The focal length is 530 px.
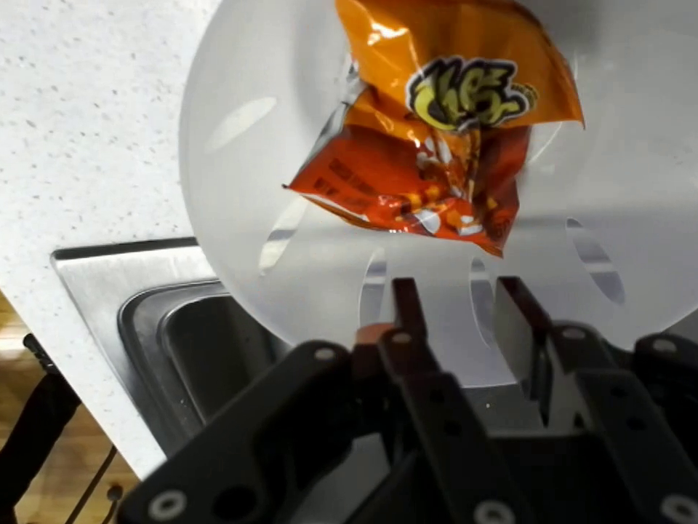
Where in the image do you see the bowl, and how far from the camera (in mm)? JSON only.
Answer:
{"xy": [662, 131], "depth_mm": 221}

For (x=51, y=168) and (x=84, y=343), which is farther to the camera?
(x=84, y=343)

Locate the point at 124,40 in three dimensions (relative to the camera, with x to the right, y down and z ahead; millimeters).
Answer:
(-96, -95, 230)

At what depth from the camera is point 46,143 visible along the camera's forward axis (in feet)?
0.87

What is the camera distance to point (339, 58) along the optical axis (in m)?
0.23

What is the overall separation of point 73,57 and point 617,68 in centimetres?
23.5

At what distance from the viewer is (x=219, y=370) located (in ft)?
1.30

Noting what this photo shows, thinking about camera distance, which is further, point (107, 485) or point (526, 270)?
point (107, 485)

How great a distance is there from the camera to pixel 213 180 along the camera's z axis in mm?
189

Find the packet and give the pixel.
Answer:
[451,124]

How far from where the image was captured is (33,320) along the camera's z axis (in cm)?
35.3

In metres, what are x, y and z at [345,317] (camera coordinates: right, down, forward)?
(-0.002, 0.025, 0.239)

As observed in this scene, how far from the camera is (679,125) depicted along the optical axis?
21.5 centimetres

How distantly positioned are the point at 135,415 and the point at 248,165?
0.985ft

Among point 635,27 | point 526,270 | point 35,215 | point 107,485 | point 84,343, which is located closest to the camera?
point 635,27

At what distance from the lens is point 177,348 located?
379 millimetres

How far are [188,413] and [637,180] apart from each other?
1.167ft

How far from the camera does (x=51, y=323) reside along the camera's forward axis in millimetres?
355

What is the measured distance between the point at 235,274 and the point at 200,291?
136 mm
